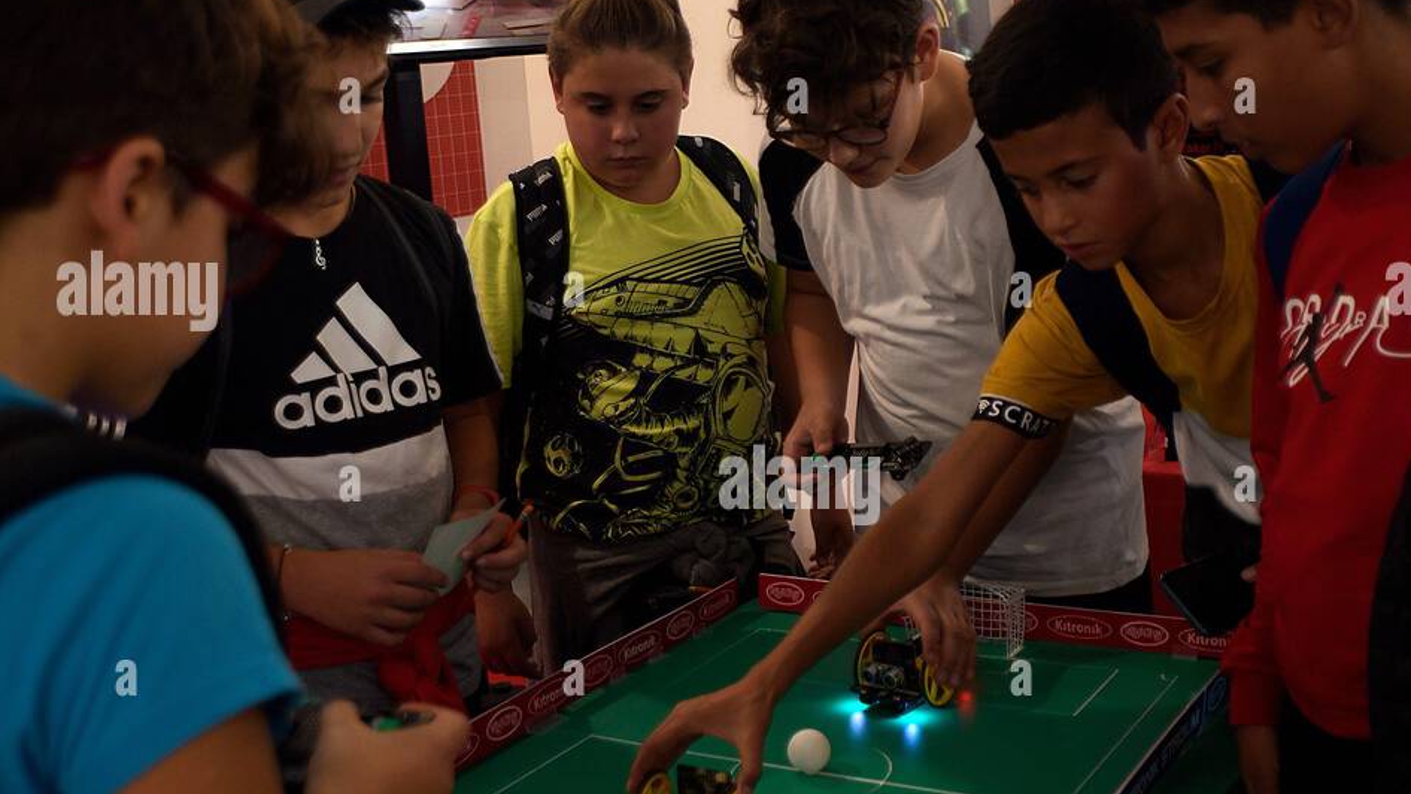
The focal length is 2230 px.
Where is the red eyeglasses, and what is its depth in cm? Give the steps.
Pixel: (242, 226)
Edges: (100, 152), (275, 261)
Size in the image = √((275 − 100)² + (261 − 152)²) = 206 px
Actual size ≈ 13.7 cm
Distance = focal length × actual size / size in the image = 2230 × 13.7 / 206 = 148.3 cm
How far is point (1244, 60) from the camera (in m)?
1.948
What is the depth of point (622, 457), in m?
2.971
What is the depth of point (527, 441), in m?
3.045
